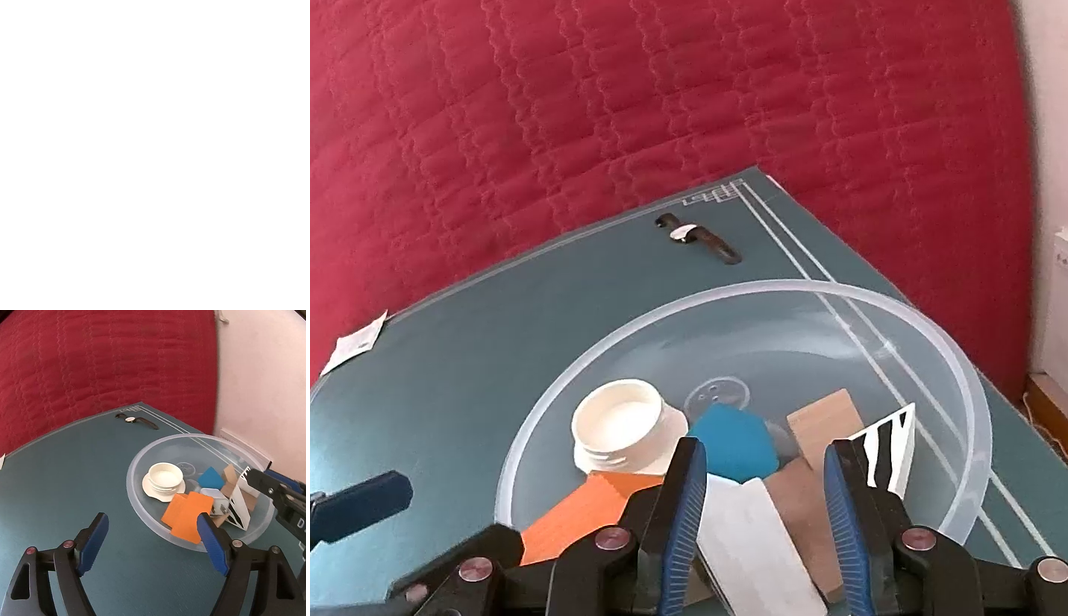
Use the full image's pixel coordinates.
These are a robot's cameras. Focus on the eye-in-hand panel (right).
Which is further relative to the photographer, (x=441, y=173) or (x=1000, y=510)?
(x=441, y=173)

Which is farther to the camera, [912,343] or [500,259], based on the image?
[500,259]

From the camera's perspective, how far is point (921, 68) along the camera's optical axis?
56.2 centimetres

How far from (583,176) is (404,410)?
39.6 cm

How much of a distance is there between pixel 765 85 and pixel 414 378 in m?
0.570

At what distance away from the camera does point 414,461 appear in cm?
30.6

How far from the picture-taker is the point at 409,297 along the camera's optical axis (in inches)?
26.81

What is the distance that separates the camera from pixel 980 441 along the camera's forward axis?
0.138 metres

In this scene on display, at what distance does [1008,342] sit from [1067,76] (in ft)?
1.845

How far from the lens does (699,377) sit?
274mm

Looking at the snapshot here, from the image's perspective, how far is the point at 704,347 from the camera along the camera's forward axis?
285 mm

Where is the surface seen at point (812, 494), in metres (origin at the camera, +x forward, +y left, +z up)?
(0.166, -0.047, -0.074)

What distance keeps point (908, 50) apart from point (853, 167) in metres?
0.208

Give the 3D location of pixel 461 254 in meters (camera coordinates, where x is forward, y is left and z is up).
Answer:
(0.661, 0.359, 0.087)

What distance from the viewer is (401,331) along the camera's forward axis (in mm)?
581

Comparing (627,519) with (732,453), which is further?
(732,453)

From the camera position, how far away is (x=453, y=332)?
499mm
